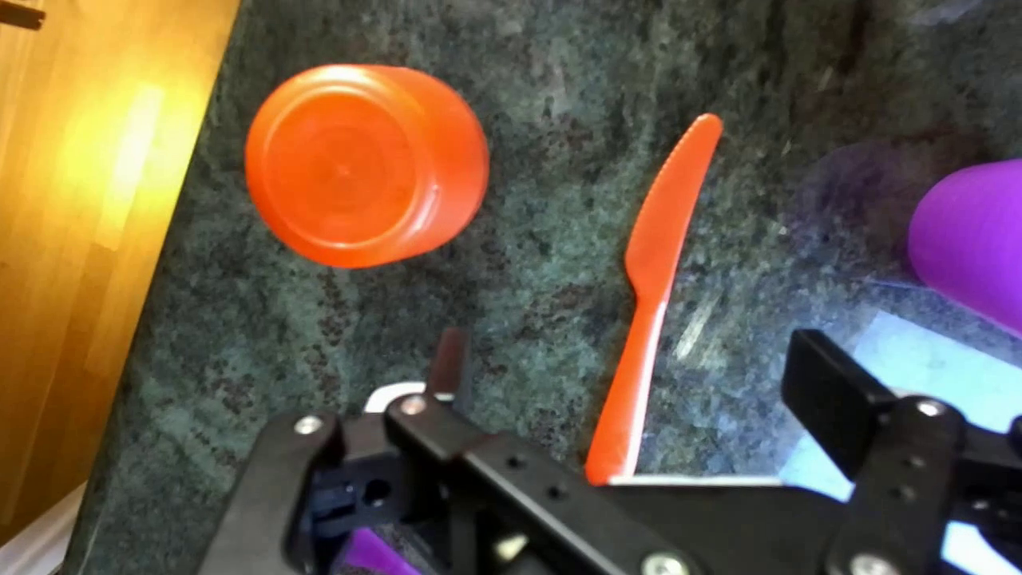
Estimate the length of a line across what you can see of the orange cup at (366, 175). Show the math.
True span ~ 5.6 cm
Edges: (366, 65), (366, 266)
Span in pixels = 266 - 65 = 201 px
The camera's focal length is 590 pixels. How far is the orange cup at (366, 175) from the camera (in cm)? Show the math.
Depth = focal length * true span / span in pixels = 590 * 5.6 / 201 = 16.4 cm
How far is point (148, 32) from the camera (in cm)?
109.9
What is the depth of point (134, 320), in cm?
124.2
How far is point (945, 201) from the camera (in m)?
0.23
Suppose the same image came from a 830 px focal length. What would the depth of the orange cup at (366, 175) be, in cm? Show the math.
Depth = focal length * true span / span in pixels = 830 * 5.6 / 201 = 23.1 cm
